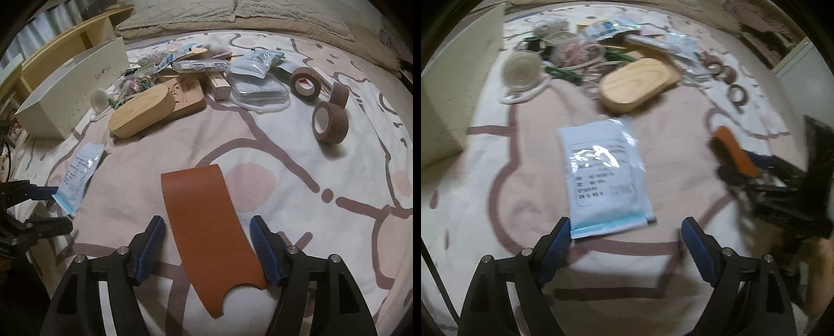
the depth at the pale blue sealed packet near (x=601, y=178)? Answer: Somewhere near 5.1 inches.
What distance is the point at (x=543, y=89) from the camera at? Answer: That's 5.8 inches.
What distance separates the point at (x=641, y=193) from the camera? Answer: It's about 5.3 inches away.
Depth comparison between the point at (x=572, y=204) and the point at (x=721, y=146): which is farther? Answer: The point at (x=721, y=146) is more distant.
